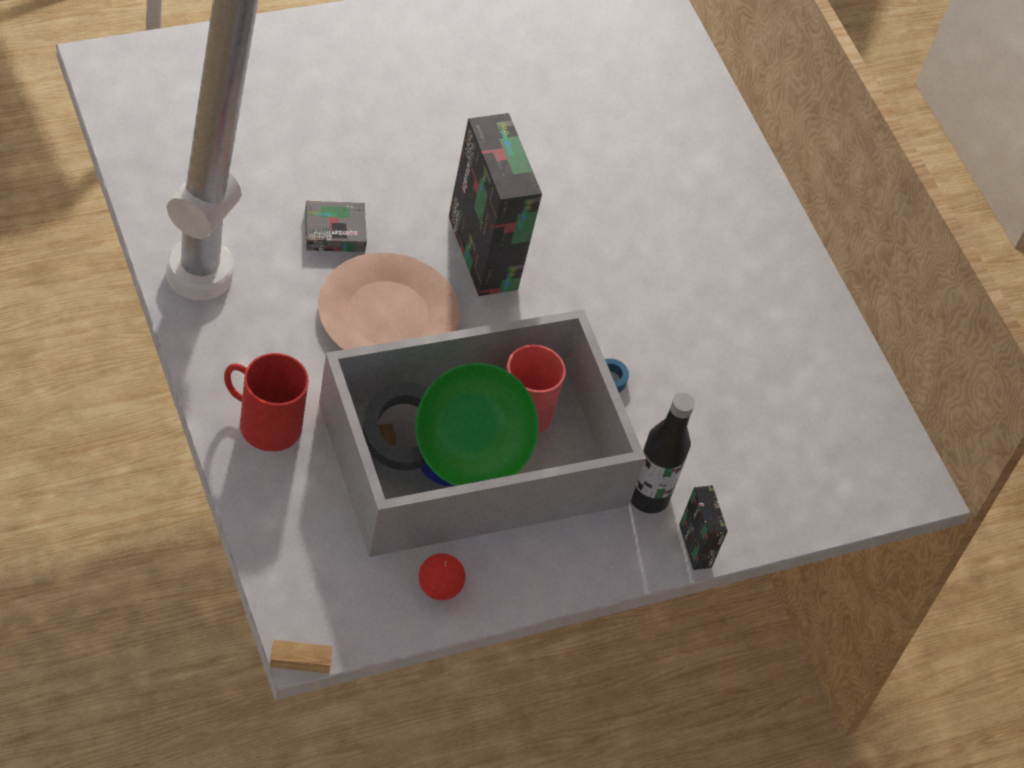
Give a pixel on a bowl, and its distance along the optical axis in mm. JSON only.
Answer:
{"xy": [476, 424], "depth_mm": 3065}

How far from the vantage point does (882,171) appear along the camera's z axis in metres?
3.26

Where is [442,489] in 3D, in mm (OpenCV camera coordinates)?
(-92, 140, 2961)

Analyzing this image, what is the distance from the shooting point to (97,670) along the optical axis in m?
3.62

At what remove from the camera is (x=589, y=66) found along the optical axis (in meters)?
3.63

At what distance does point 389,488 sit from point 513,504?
0.18 m

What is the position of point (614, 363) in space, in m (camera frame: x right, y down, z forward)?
(0.149, -0.030, 3.256)

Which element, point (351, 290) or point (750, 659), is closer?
point (351, 290)

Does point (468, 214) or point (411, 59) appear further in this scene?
point (411, 59)

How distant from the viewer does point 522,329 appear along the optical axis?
123.78 inches

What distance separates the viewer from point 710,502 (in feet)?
9.98

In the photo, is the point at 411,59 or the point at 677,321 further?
the point at 411,59

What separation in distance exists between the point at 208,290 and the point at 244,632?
0.73 metres

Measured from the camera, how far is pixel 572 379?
3.23m

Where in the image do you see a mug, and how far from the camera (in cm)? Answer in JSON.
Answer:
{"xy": [271, 400], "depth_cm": 314.4}

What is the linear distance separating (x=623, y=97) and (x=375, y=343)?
66.3 cm

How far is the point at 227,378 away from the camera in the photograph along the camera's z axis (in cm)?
308.5

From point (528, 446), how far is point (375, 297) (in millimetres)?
380

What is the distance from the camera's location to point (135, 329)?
402.5cm
